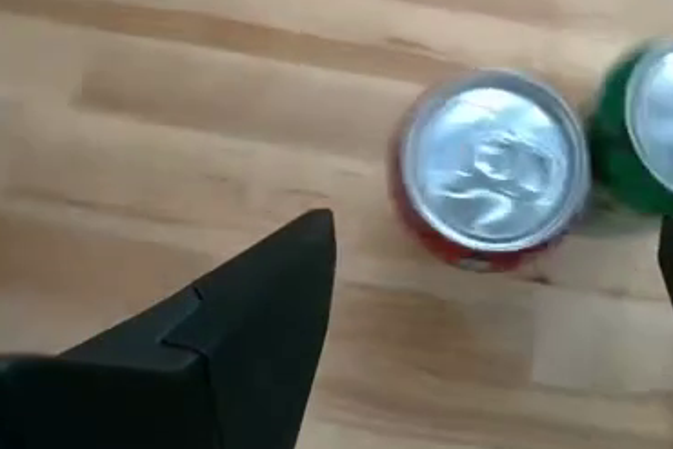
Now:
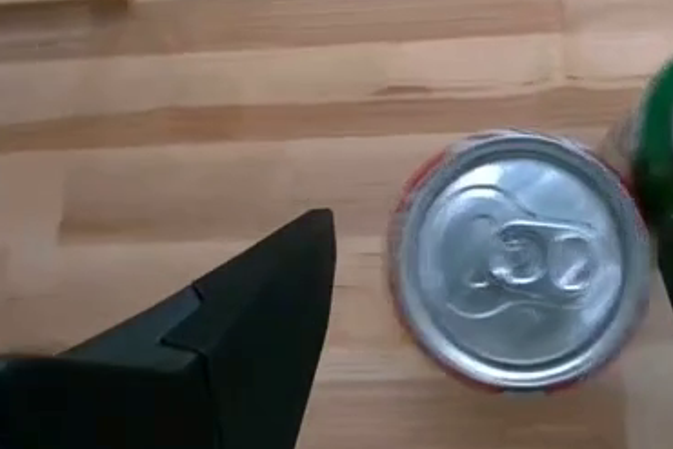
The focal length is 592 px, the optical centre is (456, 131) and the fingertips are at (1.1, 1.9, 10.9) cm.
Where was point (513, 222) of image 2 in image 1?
[496, 135]
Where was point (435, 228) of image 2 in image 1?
[436, 127]
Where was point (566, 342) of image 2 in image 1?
[520, 227]
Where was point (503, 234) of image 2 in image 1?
[487, 142]
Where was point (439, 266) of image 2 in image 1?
[434, 156]
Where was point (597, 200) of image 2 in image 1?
[559, 133]
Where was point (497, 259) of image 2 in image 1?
[481, 158]
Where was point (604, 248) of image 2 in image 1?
[558, 166]
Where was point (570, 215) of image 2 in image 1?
[538, 139]
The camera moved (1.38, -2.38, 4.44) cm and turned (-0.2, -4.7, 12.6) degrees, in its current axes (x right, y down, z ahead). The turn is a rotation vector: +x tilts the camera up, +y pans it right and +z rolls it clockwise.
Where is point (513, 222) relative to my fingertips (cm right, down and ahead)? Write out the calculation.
Same point in image 1: (496, 135)
Lens distortion: small
Without the rotation = (496, 135) rotated by (0.2, 4.7, -12.6) degrees = (544, 119)
Shift in y = 119 - 222 = -103 px
Pixels from centre = 119 - 131 = -12 px
Depth = (focal length * move down - pixels from centre * move ahead) / shift = (592 * (-2.38) - (-12) * 4.44) / (-103) = (-1408.96 - (-53.28)) / (-103) = -1355.68 / (-103) = 13.2 cm
Right of the camera = (x - centre x) * depth / focal length = (513 - 456) * 13.2 / 592 = 1.3 cm
Down from the camera = (y - centre y) * depth / focal length = (222 - 131) * 13.2 / 592 = 2.0 cm
Offset = (right, down, depth) - fingertips = (1.3, 2.0, 13.2) - (1.1, 1.9, 10.9) = (0.2, 0.1, 2.3) cm
Between the fingers? no
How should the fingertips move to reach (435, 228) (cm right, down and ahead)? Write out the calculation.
Same point in image 1: (436, 127)
Lens distortion: small
Without the rotation = (436, 127) rotated by (0.2, 4.7, -12.6) degrees = (484, 124)
Shift in y = 124 - 228 = -104 px
Pixels from centre = 124 - 131 = -7 px
Depth = (focal length * move down - pixels from centre * move ahead) / shift = (592 * (-2.38) - (-7) * 4.44) / (-104) = (-1408.96 - (-31.08)) / (-104) = -1377.88 / (-104) = 13.2 cm
Right of the camera = (x - centre x) * depth / focal length = (435 - 456) * 13.2 / 592 = -0.5 cm
Down from the camera = (y - centre y) * depth / focal length = (228 - 131) * 13.2 / 592 = 2.2 cm
Offset = (right, down, depth) - fingertips = (-0.5, 2.2, 13.2) - (1.1, 1.9, 10.9) = (-1.6, 0.3, 2.3) cm
Between the fingers? no
